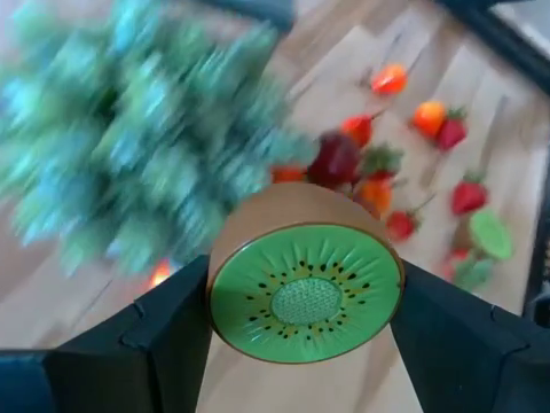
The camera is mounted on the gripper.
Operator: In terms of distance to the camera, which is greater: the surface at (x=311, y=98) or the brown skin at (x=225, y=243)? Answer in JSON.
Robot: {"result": "surface at (x=311, y=98)"}
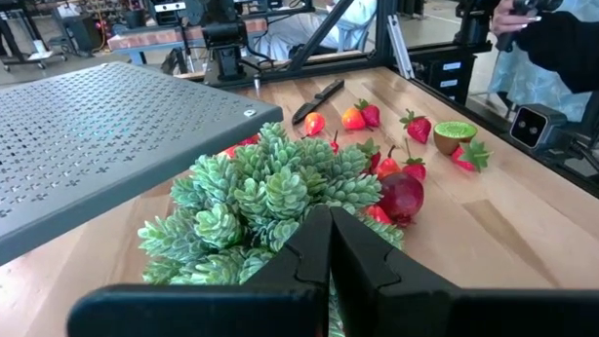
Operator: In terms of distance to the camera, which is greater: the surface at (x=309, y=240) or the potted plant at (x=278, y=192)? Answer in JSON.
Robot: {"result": "potted plant at (x=278, y=192)"}
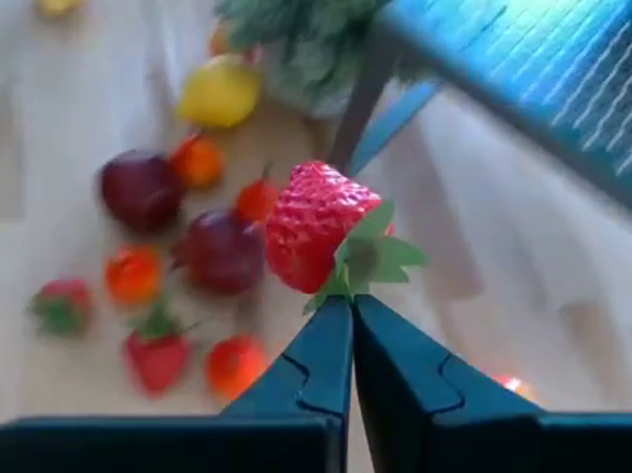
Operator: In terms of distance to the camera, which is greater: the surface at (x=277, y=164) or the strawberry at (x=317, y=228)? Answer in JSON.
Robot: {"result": "surface at (x=277, y=164)"}
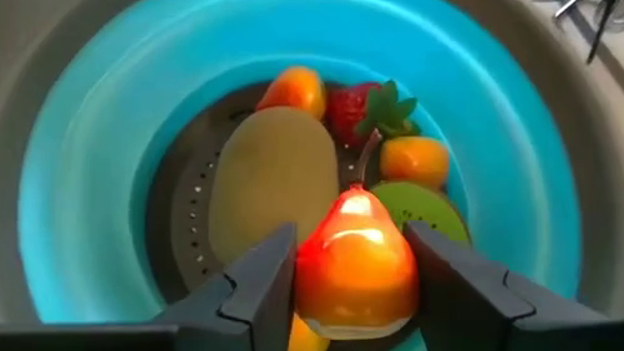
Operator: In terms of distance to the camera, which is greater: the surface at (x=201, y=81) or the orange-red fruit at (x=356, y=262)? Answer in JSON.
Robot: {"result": "surface at (x=201, y=81)"}
